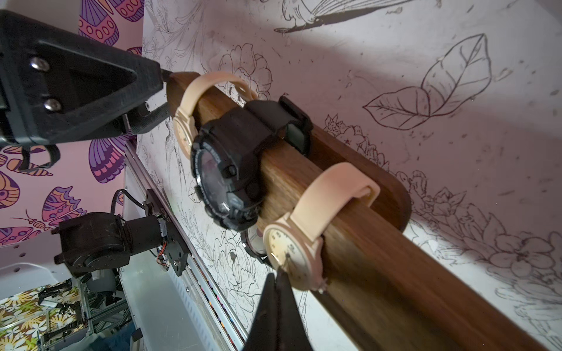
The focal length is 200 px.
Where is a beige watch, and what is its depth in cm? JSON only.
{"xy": [293, 240], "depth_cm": 8.0}
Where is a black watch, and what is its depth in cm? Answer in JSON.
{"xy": [231, 142], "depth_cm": 9.5}
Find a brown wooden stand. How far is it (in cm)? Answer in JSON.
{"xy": [397, 301], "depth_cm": 6.5}
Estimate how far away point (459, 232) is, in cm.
11.8
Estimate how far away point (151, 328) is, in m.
0.573
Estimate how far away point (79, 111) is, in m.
0.119
